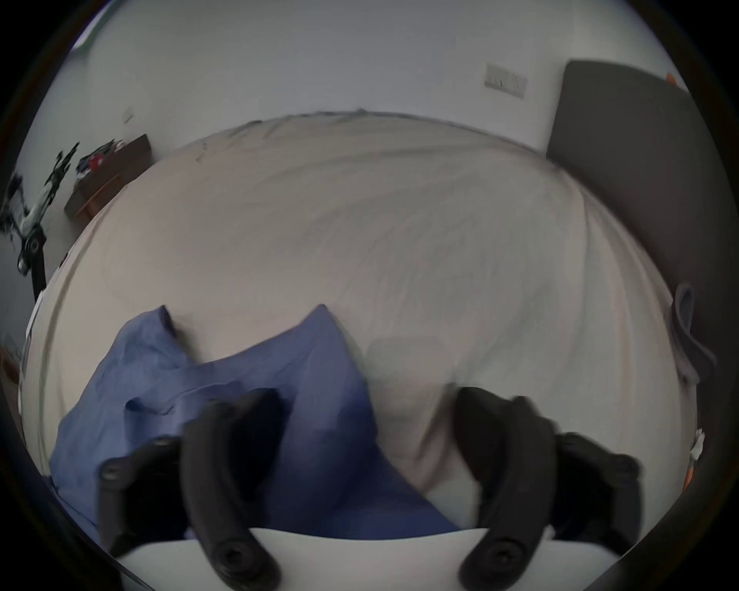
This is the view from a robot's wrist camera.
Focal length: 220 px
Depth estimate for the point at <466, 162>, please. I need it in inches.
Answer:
about 12.4 inches
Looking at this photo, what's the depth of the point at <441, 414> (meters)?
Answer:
about 0.092 meters
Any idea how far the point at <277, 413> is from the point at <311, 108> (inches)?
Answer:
about 40.7 inches
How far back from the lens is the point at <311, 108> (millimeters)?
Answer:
about 666 millimeters
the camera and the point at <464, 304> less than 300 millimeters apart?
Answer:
yes
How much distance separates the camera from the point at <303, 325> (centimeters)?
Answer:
about 12.0 centimeters
